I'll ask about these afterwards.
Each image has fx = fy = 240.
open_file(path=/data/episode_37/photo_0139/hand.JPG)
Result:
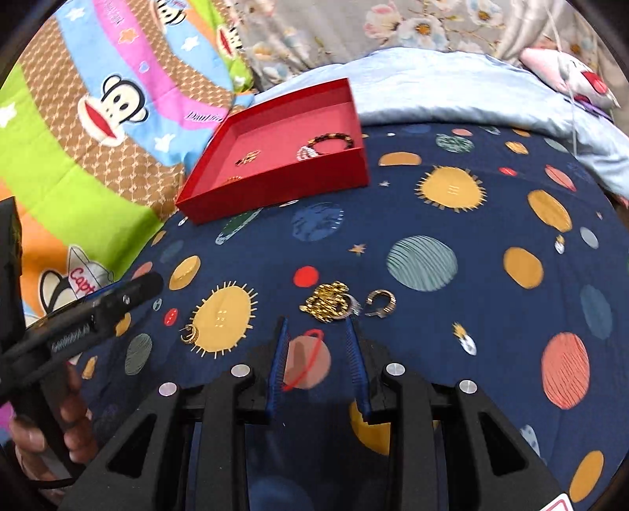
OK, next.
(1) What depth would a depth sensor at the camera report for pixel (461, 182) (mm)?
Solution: The camera is 200 mm from pixel (461, 182).
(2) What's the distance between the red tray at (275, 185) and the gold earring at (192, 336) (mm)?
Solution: Just about 168 mm.
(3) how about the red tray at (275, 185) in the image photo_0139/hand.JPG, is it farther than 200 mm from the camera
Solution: yes
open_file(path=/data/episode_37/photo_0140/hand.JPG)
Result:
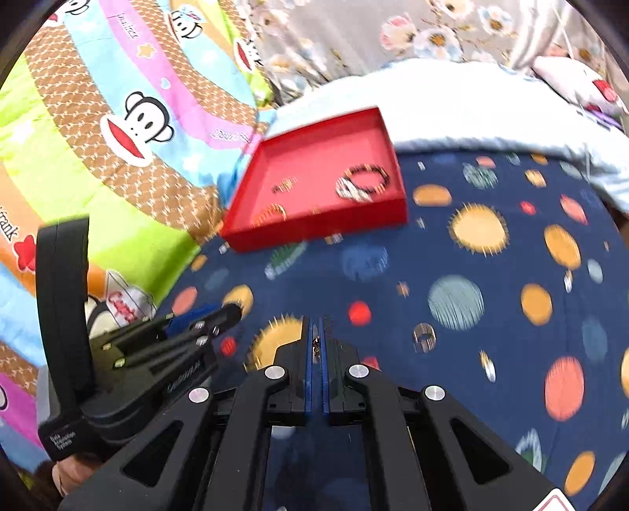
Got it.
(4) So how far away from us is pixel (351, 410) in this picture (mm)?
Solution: Looks like 65 mm.
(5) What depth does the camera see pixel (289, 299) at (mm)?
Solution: It's about 253 mm away.
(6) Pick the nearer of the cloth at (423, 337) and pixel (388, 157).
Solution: Looks like the cloth at (423, 337).
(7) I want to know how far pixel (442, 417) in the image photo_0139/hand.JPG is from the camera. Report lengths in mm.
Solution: 63 mm or so.
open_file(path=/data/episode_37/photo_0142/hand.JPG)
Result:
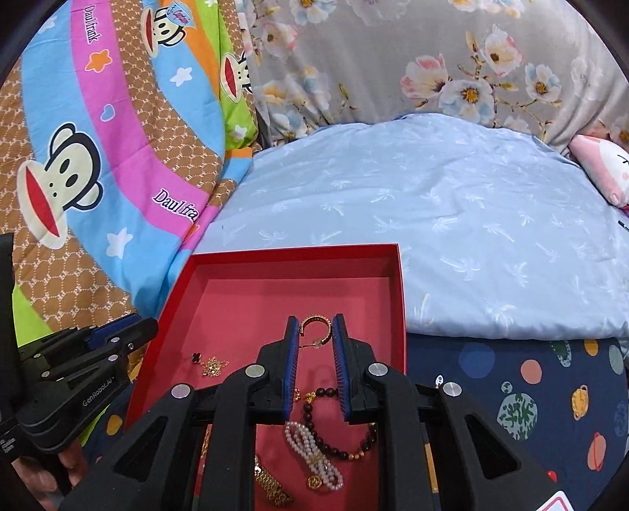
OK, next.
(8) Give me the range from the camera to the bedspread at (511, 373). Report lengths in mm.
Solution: Roughly 166 mm from the viewpoint.
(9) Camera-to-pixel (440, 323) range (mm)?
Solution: It's about 207 mm away.
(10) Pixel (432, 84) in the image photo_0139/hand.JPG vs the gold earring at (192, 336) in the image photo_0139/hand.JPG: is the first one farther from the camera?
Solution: yes
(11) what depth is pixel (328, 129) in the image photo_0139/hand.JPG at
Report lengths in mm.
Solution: I'd say 324 mm.
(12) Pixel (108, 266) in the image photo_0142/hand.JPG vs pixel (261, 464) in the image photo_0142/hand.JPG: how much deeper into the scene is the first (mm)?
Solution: by 145 mm
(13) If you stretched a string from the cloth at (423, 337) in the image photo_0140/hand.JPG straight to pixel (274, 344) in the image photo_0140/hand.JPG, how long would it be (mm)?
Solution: About 136 mm apart.
